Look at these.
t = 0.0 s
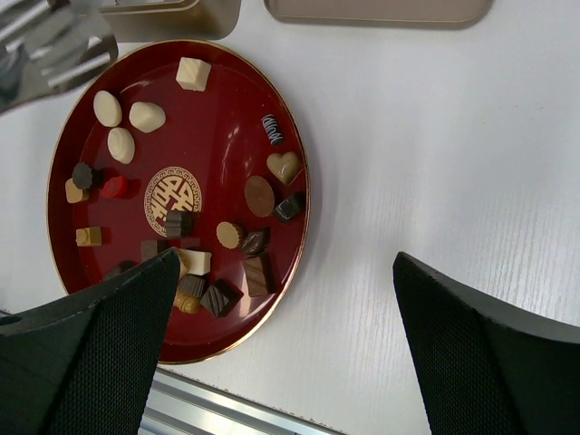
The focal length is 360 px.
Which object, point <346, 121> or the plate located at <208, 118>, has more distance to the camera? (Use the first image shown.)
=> plate located at <208, 118>
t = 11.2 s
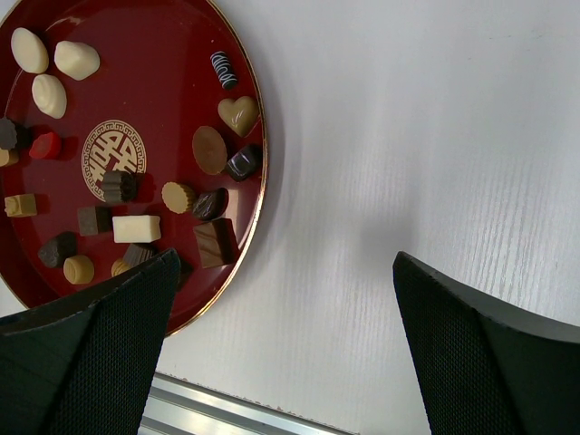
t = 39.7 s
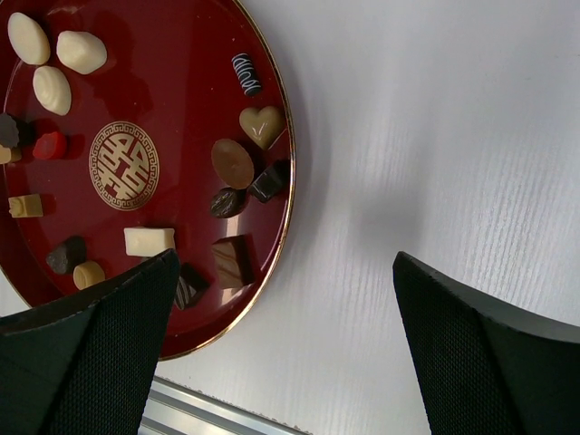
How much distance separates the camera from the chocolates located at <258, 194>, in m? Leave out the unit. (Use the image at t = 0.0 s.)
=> 0.297
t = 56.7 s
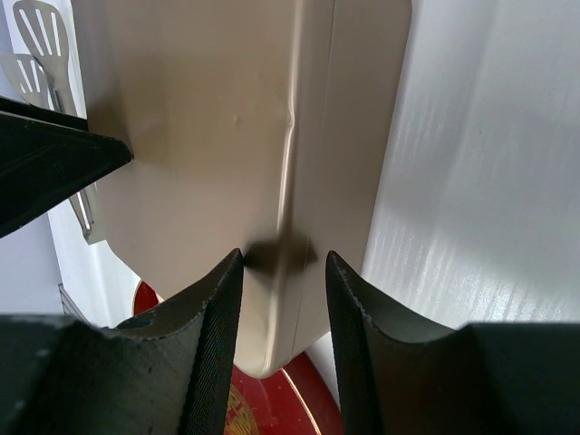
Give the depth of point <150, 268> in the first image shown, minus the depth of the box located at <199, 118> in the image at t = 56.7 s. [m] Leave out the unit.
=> -0.024
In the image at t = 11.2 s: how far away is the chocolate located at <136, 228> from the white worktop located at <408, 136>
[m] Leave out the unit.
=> 0.209
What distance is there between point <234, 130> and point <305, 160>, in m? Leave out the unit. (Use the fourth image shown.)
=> 0.031
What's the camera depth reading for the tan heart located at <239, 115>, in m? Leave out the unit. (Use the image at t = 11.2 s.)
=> 0.247
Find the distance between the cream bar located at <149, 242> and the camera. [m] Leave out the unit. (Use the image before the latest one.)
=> 0.260
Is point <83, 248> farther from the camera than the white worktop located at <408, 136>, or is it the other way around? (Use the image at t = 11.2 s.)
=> point <83, 248>
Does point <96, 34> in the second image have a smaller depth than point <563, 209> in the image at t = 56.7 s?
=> no
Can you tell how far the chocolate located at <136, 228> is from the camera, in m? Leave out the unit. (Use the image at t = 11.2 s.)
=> 0.274
